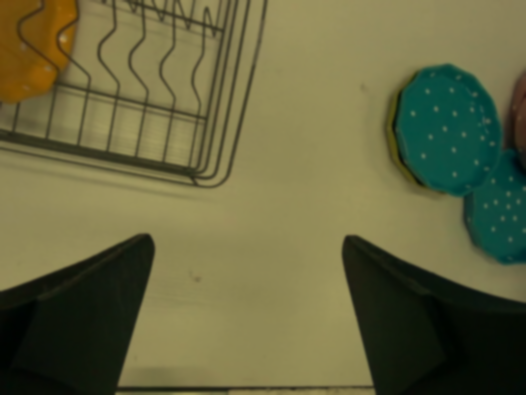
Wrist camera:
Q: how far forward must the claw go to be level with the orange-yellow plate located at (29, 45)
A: 22.9 centimetres.
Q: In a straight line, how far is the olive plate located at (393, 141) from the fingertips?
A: 38.4 centimetres.
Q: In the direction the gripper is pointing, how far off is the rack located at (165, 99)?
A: 26.0 centimetres.
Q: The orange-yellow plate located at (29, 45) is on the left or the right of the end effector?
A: Left.
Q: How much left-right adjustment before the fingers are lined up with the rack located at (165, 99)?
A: 11.0 centimetres to the left.
